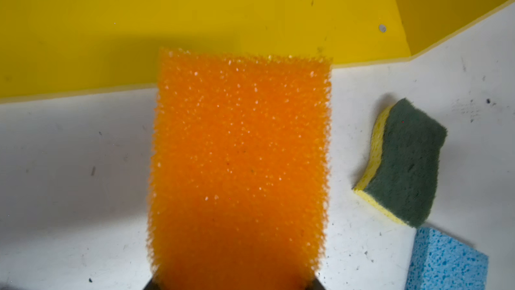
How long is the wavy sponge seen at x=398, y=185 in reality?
It measures roughly 113 millimetres.
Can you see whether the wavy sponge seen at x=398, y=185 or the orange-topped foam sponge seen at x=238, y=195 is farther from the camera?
Probably the wavy sponge.
